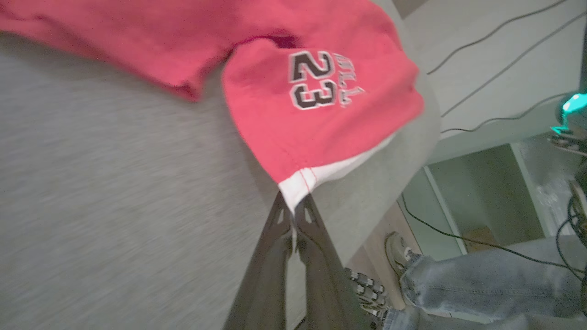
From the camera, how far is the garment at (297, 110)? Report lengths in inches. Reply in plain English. From where the picture was taken, the garment at (297, 110) is about 6.0 in away.
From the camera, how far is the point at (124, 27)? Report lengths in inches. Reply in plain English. From where the picture was taken, the point at (124, 27) is about 4.4 in away.
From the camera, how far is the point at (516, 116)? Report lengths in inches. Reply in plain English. From where the picture was taken, the point at (516, 116) is about 26.8 in away.
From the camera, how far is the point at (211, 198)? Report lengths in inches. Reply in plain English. From where the picture was taken, the point at (211, 198) is about 5.9 in away.
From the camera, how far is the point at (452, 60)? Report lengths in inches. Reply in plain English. From where the picture was taken, the point at (452, 60) is about 29.9 in away.
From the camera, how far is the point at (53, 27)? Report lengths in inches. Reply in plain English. From where the picture was taken, the point at (53, 27) is about 3.8 in away.
